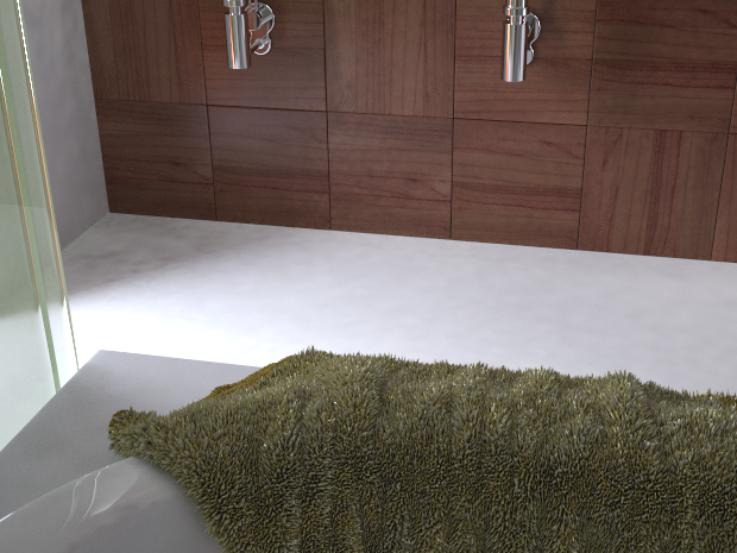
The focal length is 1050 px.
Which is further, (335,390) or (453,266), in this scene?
(453,266)

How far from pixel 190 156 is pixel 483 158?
766 millimetres

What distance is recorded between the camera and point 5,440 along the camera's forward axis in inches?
43.1

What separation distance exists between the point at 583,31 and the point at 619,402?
1558 millimetres

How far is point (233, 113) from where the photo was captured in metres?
2.68

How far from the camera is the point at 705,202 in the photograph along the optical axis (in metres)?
2.48

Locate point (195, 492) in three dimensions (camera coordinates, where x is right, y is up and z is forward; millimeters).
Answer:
(-153, -192, 928)

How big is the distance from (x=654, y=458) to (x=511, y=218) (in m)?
1.71

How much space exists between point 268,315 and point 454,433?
1.38 metres

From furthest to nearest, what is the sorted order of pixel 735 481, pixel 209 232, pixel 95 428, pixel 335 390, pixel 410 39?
1. pixel 209 232
2. pixel 410 39
3. pixel 95 428
4. pixel 335 390
5. pixel 735 481

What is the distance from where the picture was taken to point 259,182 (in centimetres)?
274

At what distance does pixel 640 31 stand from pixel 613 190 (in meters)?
0.38

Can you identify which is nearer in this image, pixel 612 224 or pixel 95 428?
pixel 95 428

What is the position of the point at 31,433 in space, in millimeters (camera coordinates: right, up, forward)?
(-350, -163, 1091)

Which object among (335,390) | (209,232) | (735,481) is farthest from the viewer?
(209,232)

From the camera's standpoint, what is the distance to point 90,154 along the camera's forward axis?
2761mm

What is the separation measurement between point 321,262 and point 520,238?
0.50 metres

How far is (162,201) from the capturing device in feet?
9.29

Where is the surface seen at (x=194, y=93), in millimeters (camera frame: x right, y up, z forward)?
(-441, 463, 2679)

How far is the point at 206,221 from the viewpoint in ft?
9.25

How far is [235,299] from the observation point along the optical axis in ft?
7.85

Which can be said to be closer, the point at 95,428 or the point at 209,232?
the point at 95,428

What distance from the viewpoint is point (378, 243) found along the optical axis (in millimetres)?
2671
